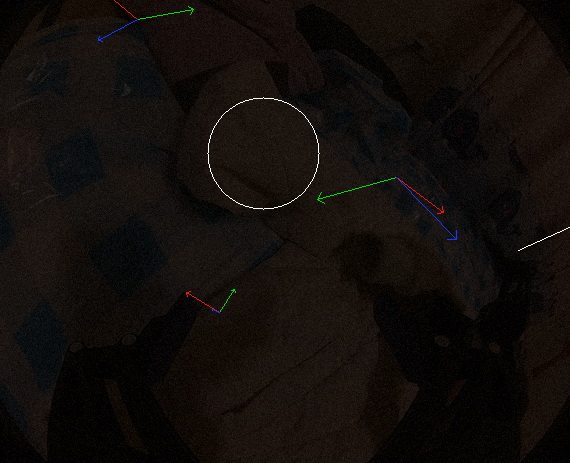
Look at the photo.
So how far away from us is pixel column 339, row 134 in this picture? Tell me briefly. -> 41.9 cm or so.
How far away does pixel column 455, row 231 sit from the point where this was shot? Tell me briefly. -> Approximately 57.2 cm.
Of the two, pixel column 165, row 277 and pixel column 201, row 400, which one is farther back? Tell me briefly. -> Pixel column 165, row 277.
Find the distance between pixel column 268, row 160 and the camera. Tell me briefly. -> It's roughly 16.5 cm from the lens.
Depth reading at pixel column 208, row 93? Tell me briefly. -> Depth: 15.0 cm.
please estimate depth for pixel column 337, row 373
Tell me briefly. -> It's 17.8 cm away.
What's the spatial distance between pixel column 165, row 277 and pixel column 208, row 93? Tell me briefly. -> It comes to 15.7 cm.
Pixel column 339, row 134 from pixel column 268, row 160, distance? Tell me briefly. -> About 32.1 cm apart.
